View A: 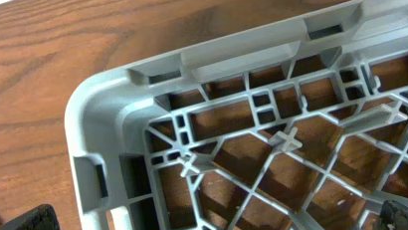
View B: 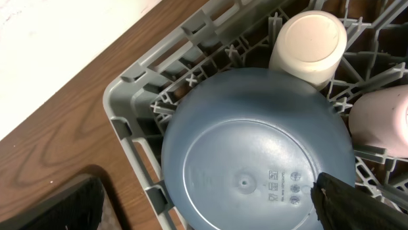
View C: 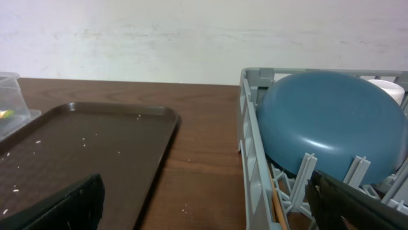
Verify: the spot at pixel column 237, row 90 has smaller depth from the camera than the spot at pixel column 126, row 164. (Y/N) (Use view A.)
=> N
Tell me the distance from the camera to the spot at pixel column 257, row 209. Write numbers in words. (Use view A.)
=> Twenty-four centimetres
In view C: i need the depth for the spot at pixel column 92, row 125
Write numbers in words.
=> Forty-three centimetres
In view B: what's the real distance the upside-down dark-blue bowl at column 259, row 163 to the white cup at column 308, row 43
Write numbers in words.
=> Eleven centimetres
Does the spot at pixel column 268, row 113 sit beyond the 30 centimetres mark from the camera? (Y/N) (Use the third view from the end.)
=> N
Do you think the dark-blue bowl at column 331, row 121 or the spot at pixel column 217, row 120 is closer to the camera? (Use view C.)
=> The dark-blue bowl at column 331, row 121
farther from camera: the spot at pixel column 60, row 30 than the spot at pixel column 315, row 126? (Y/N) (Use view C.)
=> Y
